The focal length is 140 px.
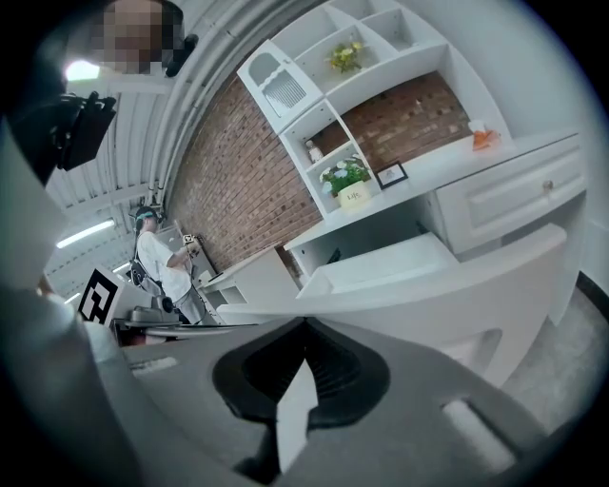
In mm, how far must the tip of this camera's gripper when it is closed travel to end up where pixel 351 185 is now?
496

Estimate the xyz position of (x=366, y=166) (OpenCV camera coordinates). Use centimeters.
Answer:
(25.1, -31.8, 52.3)

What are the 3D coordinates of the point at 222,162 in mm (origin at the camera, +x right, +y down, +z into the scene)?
(-864, -848, 1245)

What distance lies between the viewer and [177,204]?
202.8 centimetres

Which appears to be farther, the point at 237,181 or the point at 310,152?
the point at 237,181

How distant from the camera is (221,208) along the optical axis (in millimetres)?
1496

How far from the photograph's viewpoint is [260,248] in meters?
1.444

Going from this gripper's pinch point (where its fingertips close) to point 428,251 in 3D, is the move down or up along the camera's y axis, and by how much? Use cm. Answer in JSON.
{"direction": "up", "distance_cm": 3.6}

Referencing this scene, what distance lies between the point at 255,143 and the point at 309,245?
109.4cm

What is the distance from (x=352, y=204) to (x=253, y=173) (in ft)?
3.339

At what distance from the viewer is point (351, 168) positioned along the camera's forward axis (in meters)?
0.466

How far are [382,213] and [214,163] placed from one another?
1687 mm

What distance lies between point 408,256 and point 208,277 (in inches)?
61.49

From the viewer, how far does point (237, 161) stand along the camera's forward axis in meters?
1.165

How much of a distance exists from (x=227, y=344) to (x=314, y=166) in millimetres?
707

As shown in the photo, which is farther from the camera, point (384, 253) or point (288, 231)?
point (288, 231)

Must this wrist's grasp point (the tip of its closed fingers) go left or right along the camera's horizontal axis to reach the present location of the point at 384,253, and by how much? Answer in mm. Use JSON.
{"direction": "right", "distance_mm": 209}

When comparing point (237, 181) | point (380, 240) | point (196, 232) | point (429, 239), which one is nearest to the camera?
point (429, 239)

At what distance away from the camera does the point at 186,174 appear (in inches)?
63.02

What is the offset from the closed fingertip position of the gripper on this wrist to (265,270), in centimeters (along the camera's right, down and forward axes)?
(-28.8, 14.5, 92.7)

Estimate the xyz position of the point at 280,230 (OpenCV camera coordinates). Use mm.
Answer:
(-225, -118, 1251)

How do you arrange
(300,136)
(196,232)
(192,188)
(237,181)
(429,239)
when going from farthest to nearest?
(196,232) > (192,188) > (237,181) > (300,136) > (429,239)

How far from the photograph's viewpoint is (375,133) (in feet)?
2.237

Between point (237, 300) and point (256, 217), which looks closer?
point (237, 300)

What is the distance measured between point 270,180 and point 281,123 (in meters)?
0.547

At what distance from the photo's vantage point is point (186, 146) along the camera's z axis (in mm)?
1413

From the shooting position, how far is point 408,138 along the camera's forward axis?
0.613 m
